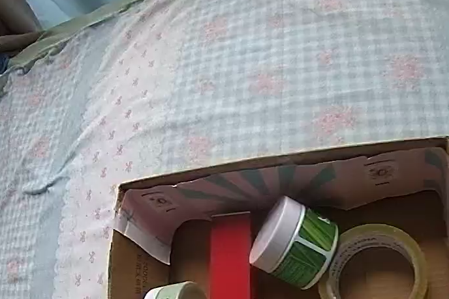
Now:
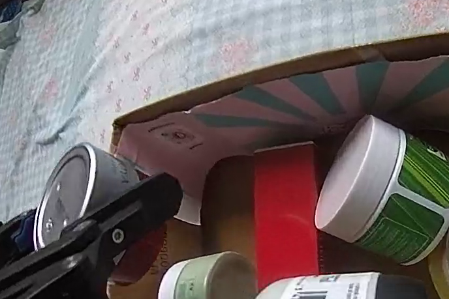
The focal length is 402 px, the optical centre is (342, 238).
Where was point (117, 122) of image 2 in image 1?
[121, 187]
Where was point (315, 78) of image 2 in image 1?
[253, 172]
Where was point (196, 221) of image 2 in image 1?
[167, 261]
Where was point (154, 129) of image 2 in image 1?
[146, 194]
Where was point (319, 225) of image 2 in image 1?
[251, 263]
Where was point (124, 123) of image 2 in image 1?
[126, 188]
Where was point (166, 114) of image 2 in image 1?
[157, 186]
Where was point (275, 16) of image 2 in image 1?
[228, 120]
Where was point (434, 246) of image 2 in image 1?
[320, 275]
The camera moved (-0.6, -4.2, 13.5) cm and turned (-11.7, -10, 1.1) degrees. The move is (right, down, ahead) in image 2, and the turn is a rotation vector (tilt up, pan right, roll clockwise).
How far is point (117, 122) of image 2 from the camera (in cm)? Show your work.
Match in image 1: (121, 187)
Lens distortion: too large to triangulate
Depth by eye ≈ 22.6 cm
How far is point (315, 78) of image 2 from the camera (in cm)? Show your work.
Match in image 1: (253, 172)
Lens distortion: too large to triangulate
Depth by eye ≈ 19.0 cm
